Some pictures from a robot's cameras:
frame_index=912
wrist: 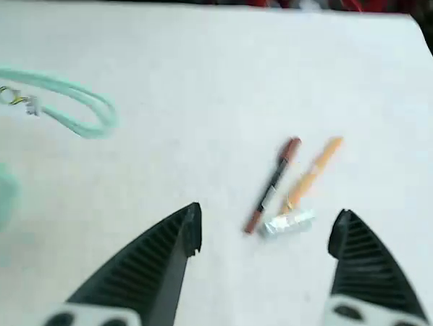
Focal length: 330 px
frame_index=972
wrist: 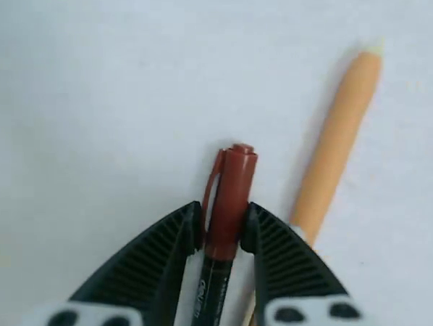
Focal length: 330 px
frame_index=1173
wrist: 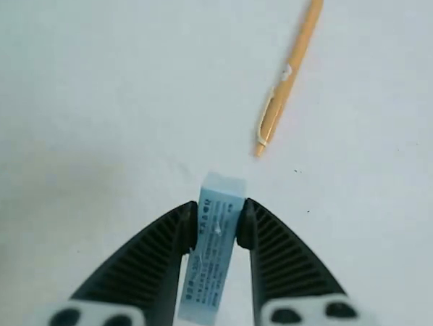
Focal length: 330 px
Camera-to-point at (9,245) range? around 275 millimeters
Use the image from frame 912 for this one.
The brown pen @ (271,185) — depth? around 380 millimeters
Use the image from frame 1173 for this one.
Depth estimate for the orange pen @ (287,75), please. around 267 millimeters
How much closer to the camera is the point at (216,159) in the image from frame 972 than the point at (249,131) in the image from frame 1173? 135 millimeters
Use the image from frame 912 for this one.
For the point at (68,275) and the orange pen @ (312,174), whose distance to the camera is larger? the orange pen @ (312,174)
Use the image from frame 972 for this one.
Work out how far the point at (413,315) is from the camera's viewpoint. around 151 millimeters
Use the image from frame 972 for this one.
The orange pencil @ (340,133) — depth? around 132 millimeters
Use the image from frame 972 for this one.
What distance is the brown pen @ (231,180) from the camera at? around 131 millimeters
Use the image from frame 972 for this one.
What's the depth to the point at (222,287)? around 136 millimeters
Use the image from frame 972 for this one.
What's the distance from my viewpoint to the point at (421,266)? around 149 millimeters
